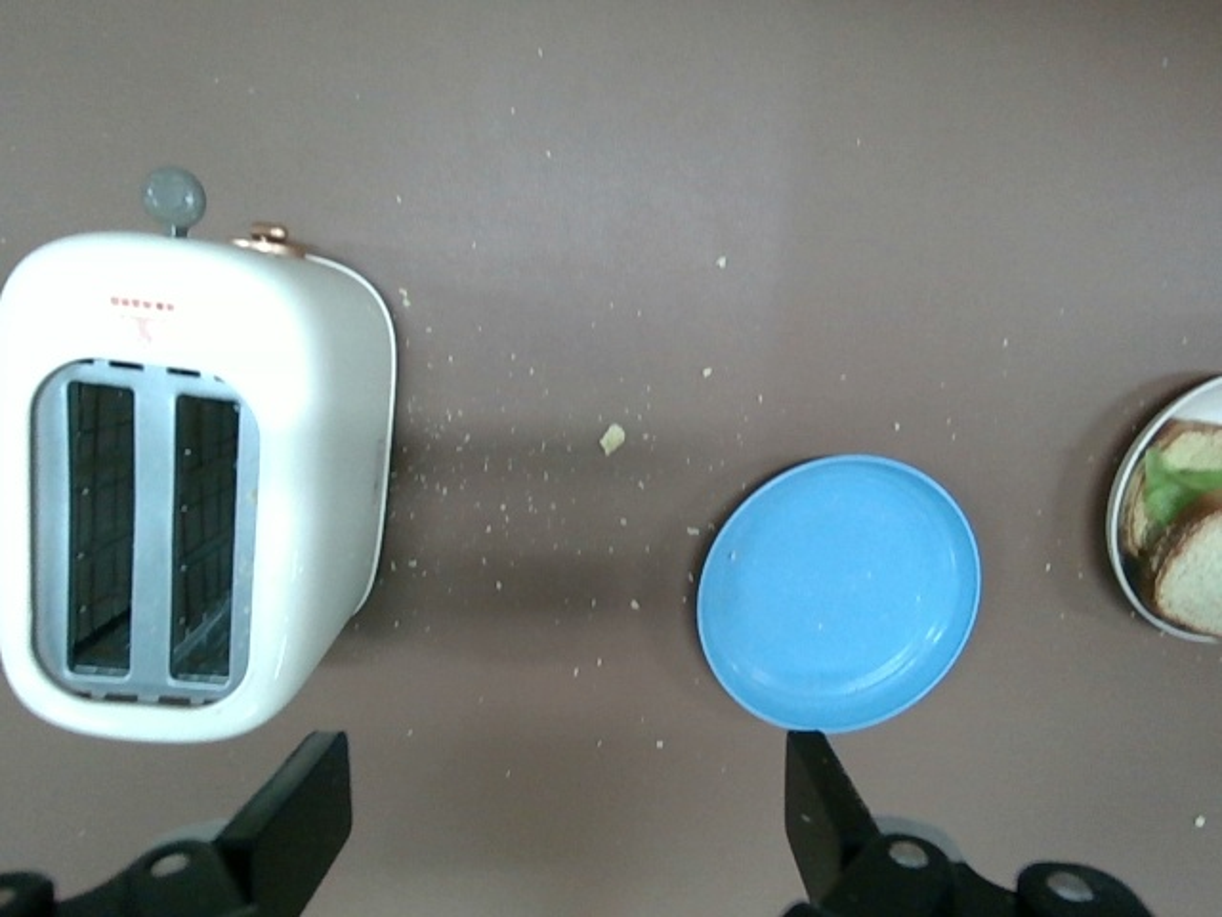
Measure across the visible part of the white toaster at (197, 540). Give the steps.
Physical size ≈ 21.5 cm
Opposite edges: (197, 241), (197, 740)
Size in pixels = 740 − 241 = 499 px
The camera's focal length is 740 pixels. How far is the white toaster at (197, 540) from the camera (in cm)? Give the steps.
Distance from the camera = focal length × physical size ÷ size in pixels = 740 × 21.5 ÷ 499 = 31.9 cm
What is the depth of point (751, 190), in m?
0.460
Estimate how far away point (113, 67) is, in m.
0.411
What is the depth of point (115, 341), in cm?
28.9
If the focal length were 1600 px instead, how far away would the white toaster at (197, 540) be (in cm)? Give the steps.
Distance from the camera = focal length × physical size ÷ size in pixels = 1600 × 21.5 ÷ 499 = 68.9 cm
